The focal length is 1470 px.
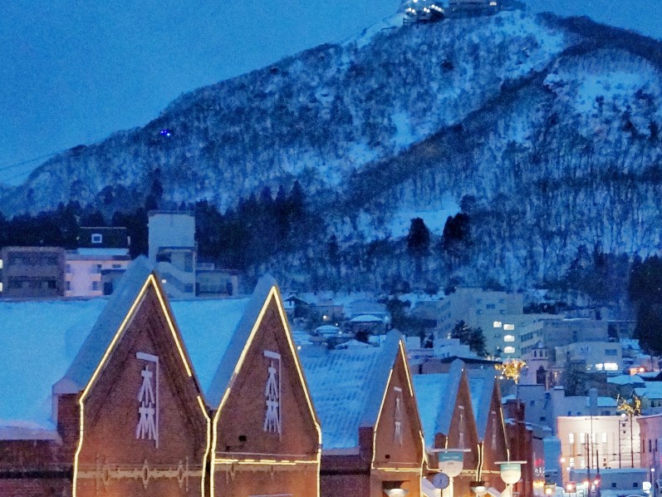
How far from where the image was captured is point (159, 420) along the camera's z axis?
1169 inches

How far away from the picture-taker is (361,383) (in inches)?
1977

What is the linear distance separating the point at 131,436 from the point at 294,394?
12.1m

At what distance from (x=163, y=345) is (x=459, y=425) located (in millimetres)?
37885

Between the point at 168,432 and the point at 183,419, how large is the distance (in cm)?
98

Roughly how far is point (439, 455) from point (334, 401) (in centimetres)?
670

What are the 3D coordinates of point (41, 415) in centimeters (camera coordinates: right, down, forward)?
(-485, 282, 2496)

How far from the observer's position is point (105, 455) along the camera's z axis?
26.5 meters

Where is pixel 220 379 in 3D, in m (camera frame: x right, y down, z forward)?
(-2.52, 3.01, 33.86)

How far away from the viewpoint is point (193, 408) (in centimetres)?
3141

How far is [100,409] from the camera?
1046 inches

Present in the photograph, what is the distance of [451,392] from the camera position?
212 feet

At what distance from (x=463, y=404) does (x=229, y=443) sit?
34399mm

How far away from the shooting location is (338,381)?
2010 inches

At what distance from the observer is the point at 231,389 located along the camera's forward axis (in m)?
34.4

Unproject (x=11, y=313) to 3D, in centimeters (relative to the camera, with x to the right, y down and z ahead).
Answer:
(-616, 127, 2881)

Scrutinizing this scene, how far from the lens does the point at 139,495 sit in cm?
2814
